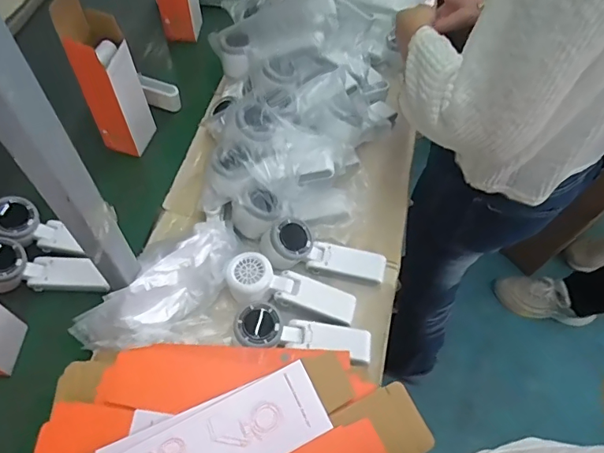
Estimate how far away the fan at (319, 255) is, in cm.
64.1
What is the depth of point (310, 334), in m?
0.570
